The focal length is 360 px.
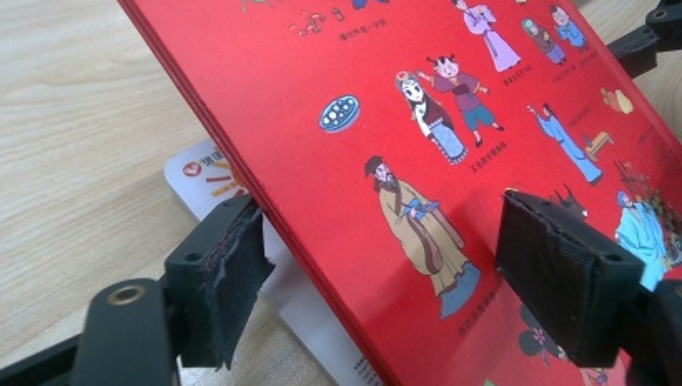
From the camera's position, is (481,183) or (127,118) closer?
(481,183)

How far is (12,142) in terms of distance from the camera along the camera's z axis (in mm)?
145

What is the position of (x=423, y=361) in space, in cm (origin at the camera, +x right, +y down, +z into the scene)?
(1.8, 3.7, 7.9)

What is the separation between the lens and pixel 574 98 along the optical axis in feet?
0.456

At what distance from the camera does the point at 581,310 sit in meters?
0.065

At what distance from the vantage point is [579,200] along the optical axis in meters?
0.116

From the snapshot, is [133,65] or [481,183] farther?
[133,65]

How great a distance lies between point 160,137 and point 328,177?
0.109 meters

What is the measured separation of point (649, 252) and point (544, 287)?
0.080m

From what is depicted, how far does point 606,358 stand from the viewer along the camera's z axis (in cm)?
6.6

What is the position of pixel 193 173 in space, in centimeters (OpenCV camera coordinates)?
(-5.7, -0.7, 13.9)

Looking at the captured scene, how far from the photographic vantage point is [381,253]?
0.084m

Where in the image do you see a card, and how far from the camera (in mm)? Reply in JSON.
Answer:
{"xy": [208, 173], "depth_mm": 140}

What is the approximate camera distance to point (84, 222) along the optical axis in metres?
0.134

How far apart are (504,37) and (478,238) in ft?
0.267

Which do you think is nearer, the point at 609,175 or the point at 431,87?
the point at 431,87

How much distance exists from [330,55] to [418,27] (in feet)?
0.113

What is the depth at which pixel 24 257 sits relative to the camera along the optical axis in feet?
0.407
